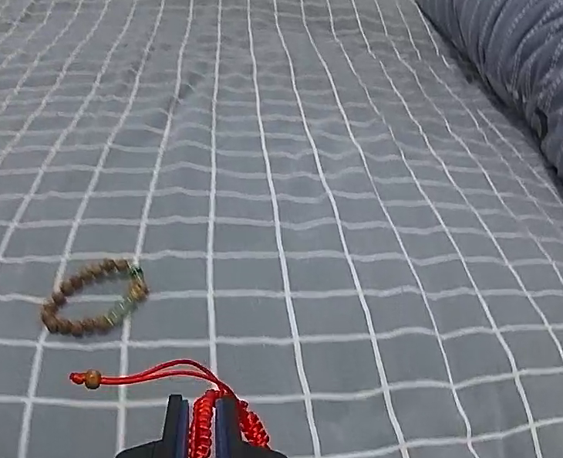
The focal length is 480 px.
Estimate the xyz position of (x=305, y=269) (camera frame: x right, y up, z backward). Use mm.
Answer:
(16, -28, -324)

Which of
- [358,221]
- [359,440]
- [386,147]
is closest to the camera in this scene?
[359,440]

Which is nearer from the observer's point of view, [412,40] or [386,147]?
[386,147]

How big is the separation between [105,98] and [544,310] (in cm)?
47.6

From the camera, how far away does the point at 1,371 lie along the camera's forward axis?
218mm

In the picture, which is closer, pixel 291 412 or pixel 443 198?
pixel 291 412

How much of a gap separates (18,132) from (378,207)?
1.154 ft

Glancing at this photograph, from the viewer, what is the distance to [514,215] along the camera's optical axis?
1.438 feet

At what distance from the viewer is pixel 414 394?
0.259m

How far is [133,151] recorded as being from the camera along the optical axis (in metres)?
0.412

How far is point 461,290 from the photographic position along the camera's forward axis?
13.11 inches

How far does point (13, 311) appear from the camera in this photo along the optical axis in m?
0.252

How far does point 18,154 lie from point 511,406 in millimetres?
446

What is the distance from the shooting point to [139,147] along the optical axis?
0.419 meters

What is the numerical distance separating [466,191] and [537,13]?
33.1 centimetres

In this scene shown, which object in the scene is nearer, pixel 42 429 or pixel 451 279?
pixel 42 429

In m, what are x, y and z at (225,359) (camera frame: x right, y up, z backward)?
(-0.030, -0.072, -0.255)

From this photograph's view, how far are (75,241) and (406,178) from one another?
304 mm

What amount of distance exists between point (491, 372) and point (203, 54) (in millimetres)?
536

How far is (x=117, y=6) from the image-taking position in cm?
72.9

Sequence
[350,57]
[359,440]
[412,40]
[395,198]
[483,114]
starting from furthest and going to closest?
[412,40] → [350,57] → [483,114] → [395,198] → [359,440]

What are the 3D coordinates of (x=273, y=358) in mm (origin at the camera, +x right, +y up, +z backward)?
(-4, -73, -262)

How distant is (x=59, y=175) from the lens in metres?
0.369
